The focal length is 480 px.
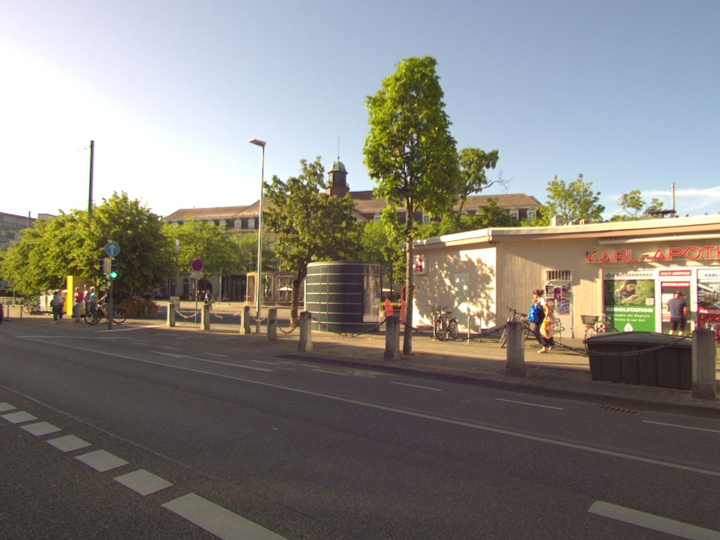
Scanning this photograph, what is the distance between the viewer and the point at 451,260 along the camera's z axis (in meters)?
21.1

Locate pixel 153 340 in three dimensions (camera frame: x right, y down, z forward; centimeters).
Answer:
(-754, 251, 1725)

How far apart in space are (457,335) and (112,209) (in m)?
22.4

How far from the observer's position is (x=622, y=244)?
17.0 meters

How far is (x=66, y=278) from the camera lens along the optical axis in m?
30.5

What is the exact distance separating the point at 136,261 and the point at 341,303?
16.6 metres

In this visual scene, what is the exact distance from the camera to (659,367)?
27.2ft

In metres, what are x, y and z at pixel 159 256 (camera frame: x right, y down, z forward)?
(-12.36, -0.77, 29.14)

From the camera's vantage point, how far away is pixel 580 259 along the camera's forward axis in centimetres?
1788

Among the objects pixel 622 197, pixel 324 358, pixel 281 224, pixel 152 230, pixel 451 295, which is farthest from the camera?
pixel 622 197

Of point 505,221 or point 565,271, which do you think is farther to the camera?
point 505,221

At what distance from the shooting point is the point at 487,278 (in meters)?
19.3

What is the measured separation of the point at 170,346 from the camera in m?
15.8

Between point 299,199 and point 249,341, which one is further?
point 299,199

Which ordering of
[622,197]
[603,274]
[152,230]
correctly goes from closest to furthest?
[603,274] < [152,230] < [622,197]

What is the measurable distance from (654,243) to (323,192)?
13616 millimetres

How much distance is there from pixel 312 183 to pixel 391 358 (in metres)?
14.2

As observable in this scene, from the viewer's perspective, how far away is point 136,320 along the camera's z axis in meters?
28.5

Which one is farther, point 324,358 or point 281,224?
point 281,224

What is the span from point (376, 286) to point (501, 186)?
11597mm

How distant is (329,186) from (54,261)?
20.1 m

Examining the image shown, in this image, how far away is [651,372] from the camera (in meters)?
8.37

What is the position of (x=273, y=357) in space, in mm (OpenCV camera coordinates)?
(-2346, 2310, 12872)
